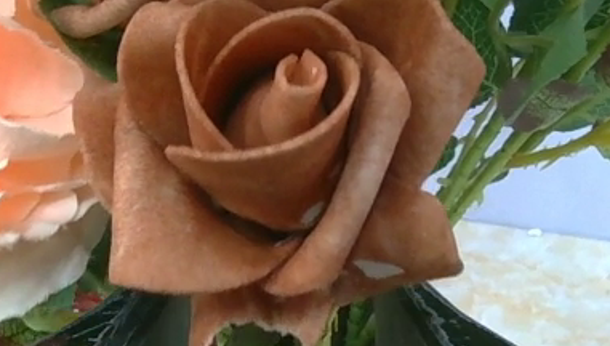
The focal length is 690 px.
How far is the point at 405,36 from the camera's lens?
0.269 feet

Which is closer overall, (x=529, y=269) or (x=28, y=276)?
(x=28, y=276)

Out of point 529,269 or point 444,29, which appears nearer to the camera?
point 444,29

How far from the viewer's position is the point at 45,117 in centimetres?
9.6

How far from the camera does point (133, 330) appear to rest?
0.10 metres

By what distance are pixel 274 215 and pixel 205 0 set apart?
0.03 meters

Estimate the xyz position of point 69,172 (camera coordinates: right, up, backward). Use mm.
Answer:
(-33, 0, -98)

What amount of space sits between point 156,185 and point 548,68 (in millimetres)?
90

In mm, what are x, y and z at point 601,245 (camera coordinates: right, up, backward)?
(231, -57, -542)

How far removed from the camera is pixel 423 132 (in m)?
0.09

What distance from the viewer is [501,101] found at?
5.92 inches

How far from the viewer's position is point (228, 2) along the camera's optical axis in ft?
0.26

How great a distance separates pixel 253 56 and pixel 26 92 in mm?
35

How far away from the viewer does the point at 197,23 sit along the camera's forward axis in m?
0.08

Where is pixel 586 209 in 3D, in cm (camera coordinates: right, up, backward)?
(21.9, -2.8, -54.0)

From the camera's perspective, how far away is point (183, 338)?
13.4cm

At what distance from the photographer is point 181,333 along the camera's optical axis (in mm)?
133
